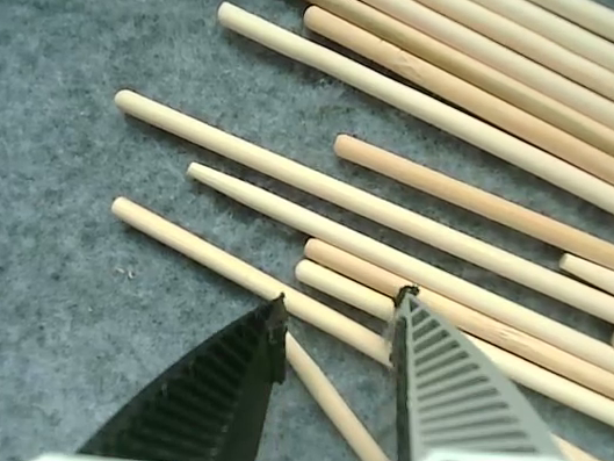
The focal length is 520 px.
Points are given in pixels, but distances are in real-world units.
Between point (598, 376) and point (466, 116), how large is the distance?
69mm

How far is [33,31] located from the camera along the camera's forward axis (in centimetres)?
14.6

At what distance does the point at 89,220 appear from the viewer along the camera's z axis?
14.3 cm

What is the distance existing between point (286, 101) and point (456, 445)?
0.306 ft

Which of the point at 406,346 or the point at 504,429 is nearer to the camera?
the point at 504,429

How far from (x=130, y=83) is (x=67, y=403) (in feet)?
0.291

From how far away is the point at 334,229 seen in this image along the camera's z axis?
132 mm

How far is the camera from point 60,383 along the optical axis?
0.465ft

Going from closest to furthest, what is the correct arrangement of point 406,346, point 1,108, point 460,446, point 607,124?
point 460,446 < point 406,346 < point 607,124 < point 1,108

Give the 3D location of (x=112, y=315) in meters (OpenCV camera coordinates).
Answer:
(-0.053, 0.023, 0.141)

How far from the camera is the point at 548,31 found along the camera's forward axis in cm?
12.8

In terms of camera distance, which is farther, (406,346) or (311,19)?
(311,19)

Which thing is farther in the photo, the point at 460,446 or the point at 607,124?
the point at 607,124

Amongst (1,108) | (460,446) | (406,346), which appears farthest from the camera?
(1,108)

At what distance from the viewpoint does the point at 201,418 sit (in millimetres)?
90

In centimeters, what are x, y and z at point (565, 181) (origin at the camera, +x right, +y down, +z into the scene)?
(6.2, -1.2, 12.7)

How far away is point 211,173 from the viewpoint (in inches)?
5.34

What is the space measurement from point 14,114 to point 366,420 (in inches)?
4.98

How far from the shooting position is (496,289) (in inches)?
5.18

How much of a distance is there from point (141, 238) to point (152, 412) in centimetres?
6.2

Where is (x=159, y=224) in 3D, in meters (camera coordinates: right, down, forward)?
(-0.039, -0.002, 0.137)

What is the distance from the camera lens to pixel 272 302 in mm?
128

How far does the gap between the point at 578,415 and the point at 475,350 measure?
0.049 meters
